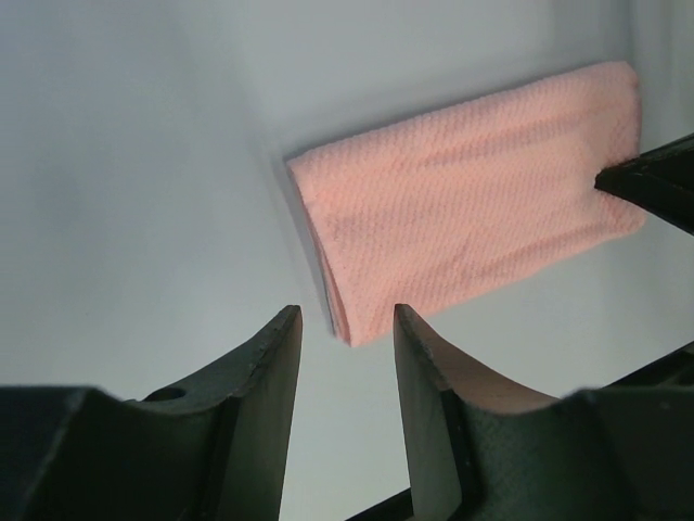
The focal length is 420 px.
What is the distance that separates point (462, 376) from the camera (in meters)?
0.085

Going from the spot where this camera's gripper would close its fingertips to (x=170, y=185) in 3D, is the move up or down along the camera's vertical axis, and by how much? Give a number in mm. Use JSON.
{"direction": "up", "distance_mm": 58}

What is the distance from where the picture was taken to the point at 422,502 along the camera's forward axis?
9.0 cm

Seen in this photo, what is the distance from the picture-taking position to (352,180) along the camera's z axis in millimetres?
251

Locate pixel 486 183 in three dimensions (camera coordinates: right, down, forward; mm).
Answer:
(91, -52, 285)

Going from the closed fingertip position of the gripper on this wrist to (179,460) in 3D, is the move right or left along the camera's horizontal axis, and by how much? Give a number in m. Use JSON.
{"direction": "left", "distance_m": 0.019}

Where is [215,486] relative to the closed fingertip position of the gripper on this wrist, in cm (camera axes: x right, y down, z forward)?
(-1.8, 1.6, -8.7)

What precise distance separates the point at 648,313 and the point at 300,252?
1.114ft

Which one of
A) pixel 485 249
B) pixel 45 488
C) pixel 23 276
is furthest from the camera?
pixel 485 249

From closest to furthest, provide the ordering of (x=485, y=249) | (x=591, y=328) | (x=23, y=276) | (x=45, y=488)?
(x=45, y=488) → (x=23, y=276) → (x=485, y=249) → (x=591, y=328)

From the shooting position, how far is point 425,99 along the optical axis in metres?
0.263

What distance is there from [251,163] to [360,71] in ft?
0.274

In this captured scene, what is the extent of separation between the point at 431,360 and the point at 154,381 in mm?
208

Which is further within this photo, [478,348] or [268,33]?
[478,348]

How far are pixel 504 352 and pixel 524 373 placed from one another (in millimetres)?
32

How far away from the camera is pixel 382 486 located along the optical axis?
0.322 metres

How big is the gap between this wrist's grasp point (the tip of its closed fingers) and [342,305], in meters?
0.123

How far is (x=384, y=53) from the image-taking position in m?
0.248

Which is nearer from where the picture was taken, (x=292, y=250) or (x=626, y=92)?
(x=292, y=250)

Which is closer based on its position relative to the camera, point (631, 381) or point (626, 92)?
point (626, 92)

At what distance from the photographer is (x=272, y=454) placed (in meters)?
0.094

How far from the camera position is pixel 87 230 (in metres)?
0.217

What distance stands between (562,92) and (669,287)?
23.2cm

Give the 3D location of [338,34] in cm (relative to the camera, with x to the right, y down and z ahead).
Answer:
(-0.7, -12.8, 23.8)

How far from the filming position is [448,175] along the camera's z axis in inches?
10.75

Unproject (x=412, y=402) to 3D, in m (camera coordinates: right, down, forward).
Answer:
(0.015, 0.034, 0.103)
